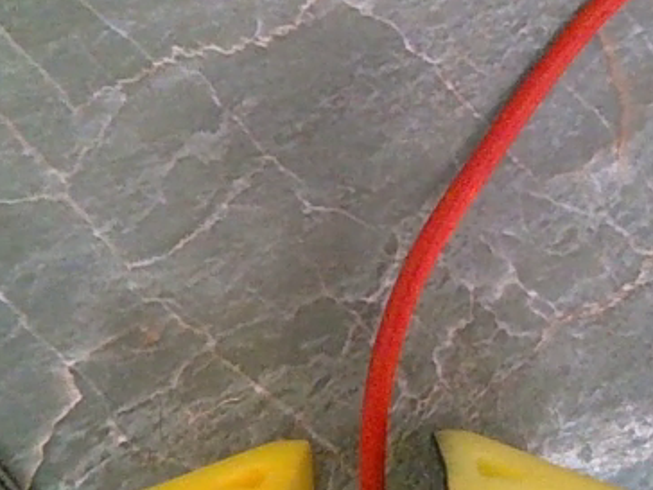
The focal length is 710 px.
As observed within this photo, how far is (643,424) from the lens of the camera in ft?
0.31

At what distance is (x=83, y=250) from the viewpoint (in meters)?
0.09

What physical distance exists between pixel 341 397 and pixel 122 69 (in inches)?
1.96

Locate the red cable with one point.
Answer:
(503, 119)

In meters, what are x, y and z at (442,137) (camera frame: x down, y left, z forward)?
(-0.014, -0.015, 0.088)

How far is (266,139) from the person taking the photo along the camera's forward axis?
8.8 cm

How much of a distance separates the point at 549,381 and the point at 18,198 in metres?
0.07

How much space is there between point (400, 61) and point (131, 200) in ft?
0.12

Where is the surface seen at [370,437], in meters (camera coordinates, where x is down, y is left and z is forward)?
(0.025, -0.006, 0.093)

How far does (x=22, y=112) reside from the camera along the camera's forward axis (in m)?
0.09

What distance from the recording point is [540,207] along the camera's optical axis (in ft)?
0.29

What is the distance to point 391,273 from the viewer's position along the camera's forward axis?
0.299 feet

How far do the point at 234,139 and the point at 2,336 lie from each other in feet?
0.12

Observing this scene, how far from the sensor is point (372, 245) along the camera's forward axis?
0.09 m

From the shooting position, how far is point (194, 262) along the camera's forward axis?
90 millimetres
